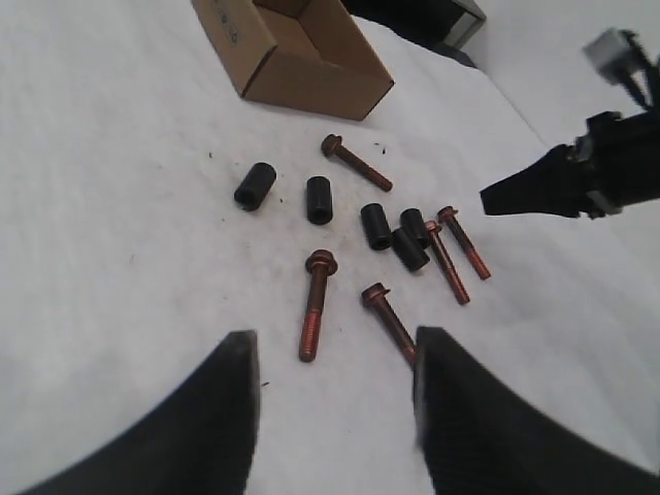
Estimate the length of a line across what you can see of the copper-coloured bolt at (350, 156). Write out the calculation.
True size ~ 6.5 cm
Edge pixels: (324, 141), (387, 178)
Apparent size = sqrt((387 - 324)**2 + (178 - 141)**2) = 73 px
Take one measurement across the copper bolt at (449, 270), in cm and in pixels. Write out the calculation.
True size ~ 7.3 cm
Edge pixels: (429, 220), (463, 304)
Apparent size = sqrt((463 - 429)**2 + (304 - 220)**2) = 91 px
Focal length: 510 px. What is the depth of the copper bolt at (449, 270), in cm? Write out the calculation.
Depth = focal length * true size / apparent size = 510 * 7.3 / 91 = 40.9 cm
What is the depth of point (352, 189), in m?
0.41
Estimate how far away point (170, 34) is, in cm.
38.9
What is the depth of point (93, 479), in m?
0.06
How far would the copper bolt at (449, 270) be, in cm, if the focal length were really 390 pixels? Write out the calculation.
Depth = focal length * true size / apparent size = 390 * 7.3 / 91 = 31.3 cm
